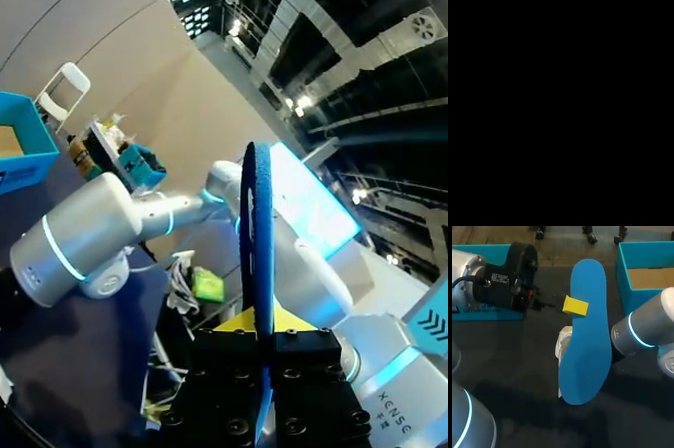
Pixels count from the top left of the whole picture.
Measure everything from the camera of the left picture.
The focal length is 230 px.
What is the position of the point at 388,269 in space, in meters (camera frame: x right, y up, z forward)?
(2.103, -0.622, 2.412)

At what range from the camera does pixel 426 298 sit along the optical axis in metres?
1.37

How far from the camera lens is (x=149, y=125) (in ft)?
7.25

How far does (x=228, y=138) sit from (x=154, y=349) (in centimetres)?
190.4

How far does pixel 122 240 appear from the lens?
0.27 metres

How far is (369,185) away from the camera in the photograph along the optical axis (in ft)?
17.69

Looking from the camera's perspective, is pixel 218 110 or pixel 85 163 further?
pixel 218 110

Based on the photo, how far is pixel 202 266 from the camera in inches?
89.67

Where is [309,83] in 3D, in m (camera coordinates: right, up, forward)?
(2.043, 3.631, 4.840)

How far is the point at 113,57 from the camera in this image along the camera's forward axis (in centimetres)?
171.8

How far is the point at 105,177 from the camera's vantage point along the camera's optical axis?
0.859 feet

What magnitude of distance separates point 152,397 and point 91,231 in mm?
1500

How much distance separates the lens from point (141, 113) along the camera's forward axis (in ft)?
7.20

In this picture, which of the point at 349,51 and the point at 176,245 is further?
the point at 349,51

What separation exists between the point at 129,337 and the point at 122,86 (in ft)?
8.16

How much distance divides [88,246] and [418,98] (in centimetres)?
473.7

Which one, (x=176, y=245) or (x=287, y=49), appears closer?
(x=176, y=245)
